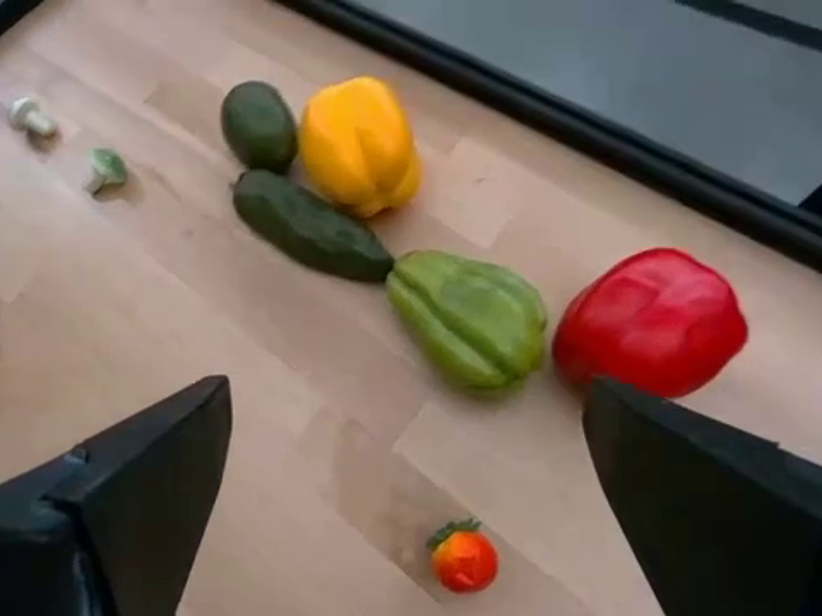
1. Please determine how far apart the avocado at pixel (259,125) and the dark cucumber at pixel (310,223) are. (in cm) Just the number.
8.4
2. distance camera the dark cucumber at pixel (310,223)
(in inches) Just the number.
14.4
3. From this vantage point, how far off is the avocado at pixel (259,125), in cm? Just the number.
38.7
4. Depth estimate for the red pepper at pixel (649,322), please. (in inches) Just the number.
10.8
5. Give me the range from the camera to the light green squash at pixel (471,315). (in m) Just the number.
0.298
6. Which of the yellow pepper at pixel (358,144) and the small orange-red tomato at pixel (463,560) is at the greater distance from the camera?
yellow pepper
